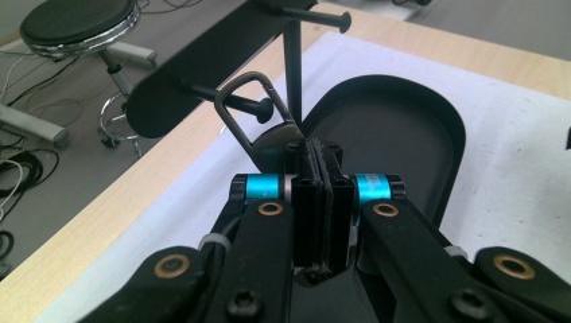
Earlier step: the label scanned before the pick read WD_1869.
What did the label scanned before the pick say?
WD_1869
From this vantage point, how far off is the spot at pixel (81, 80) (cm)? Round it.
The spot at pixel (81, 80) has a depth from the camera of 144 cm.
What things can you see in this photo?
Gripper, black stand with pegs, metal loop, table, white sheet, stool, cables
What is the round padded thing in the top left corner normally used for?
Sitting on
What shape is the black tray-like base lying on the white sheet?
It is an elongated shape with a rounded end and a raised rim.
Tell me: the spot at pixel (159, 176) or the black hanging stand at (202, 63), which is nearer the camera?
Looking at the spot at pixel (159, 176) and the black hanging stand at (202, 63), the camera sits closer to the black hanging stand at (202, 63).
